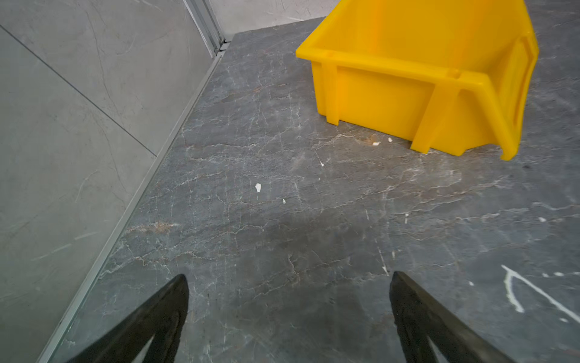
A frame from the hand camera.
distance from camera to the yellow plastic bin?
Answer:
136 millimeters
